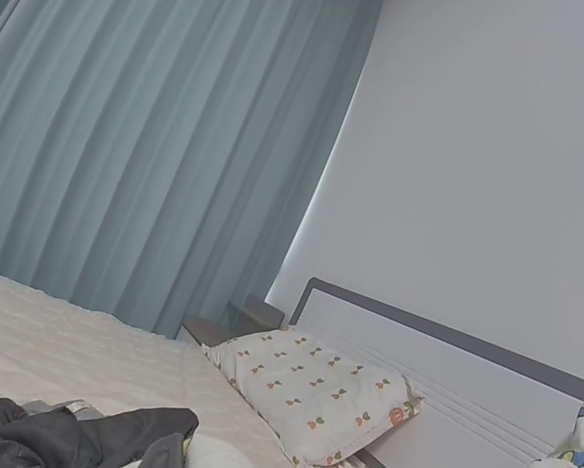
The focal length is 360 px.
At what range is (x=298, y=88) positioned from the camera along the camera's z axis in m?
1.802

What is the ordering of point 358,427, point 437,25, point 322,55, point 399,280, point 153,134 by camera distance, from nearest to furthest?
point 358,427
point 399,280
point 153,134
point 437,25
point 322,55

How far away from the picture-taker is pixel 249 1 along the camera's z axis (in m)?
1.607

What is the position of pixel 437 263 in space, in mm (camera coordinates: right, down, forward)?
(468, 87, 1145)

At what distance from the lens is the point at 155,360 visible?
0.950m

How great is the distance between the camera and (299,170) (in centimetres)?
185.0

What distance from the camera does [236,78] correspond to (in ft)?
5.265

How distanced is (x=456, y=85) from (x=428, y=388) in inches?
44.59

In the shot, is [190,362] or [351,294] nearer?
[190,362]

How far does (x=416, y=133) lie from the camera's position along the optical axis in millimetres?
1474

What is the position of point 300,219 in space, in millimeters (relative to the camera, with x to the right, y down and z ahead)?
(46, -73, 1883)

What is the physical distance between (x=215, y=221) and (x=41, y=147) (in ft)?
2.767

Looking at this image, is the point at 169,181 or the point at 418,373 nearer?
the point at 418,373

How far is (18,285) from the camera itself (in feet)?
3.062

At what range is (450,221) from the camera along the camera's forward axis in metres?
1.178

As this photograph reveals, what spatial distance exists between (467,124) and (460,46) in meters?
0.442

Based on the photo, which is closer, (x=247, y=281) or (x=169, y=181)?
(x=169, y=181)

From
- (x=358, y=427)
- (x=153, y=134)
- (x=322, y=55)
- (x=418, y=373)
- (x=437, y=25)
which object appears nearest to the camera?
(x=358, y=427)

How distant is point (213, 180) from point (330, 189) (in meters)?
0.582

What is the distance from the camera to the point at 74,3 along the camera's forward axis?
46.10 inches

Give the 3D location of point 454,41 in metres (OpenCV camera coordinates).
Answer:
(0.757, -0.834, 1.481)

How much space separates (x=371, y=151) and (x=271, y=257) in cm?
70.2

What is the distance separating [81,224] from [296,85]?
1253mm
